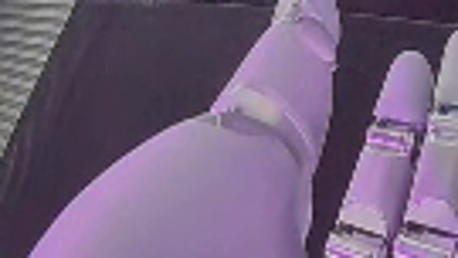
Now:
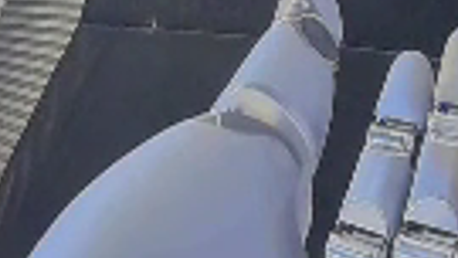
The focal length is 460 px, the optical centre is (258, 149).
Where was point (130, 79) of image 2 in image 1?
[131, 51]
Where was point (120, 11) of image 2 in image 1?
out of view
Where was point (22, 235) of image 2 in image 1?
[25, 209]
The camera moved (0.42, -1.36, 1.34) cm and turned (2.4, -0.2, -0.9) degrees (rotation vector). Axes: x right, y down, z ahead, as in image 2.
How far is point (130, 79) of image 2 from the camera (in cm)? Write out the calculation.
Same point in image 1: (131, 51)
Lens distortion: too large to triangulate
Estimated depth ≈ 101.0 cm
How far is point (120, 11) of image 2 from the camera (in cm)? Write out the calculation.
Same point in image 1: out of view, so can't triangulate
Estimated depth ≈ 108.9 cm
